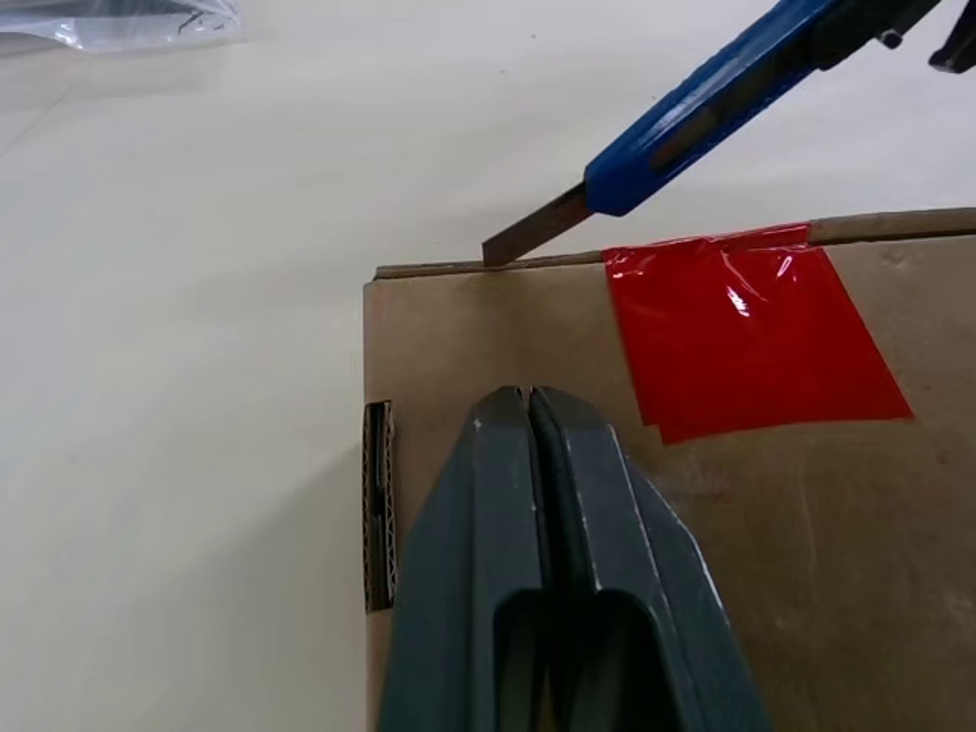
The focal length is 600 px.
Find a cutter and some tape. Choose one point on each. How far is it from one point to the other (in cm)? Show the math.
Cutter: at (732, 83), depth: about 10.0 cm
Tape: at (749, 328), depth: about 11.6 cm
Offset in the image plane: about 4.2 cm
Depth offset = 11.6 - 10.0 = 1.6 cm
Distance = sqrt(offset in the image plane^2 + depth offset^2) = sqrt(4.2^2 + 1.6^2) = 4.5 cm
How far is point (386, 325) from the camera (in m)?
0.12
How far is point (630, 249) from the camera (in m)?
0.13
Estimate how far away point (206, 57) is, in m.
0.24
